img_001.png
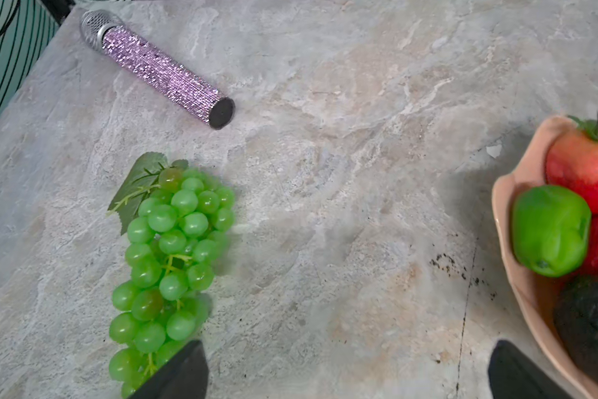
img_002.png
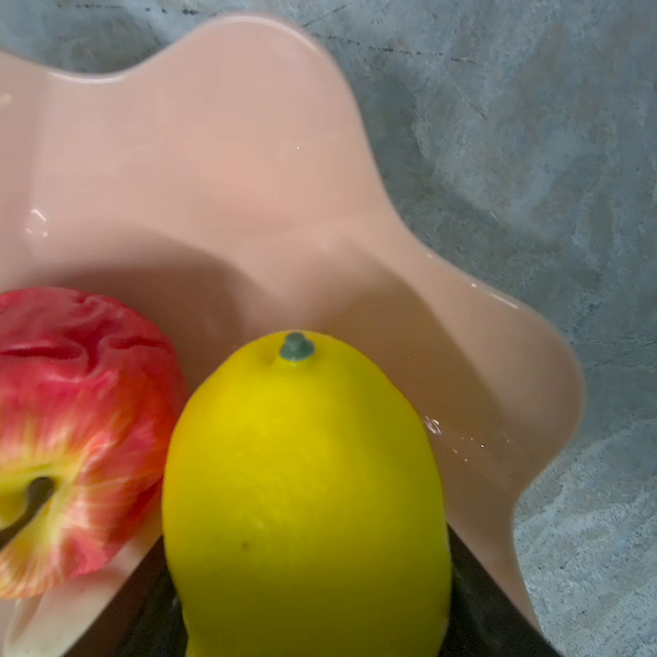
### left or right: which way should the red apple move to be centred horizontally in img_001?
left

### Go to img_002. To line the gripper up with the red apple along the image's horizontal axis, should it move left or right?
left

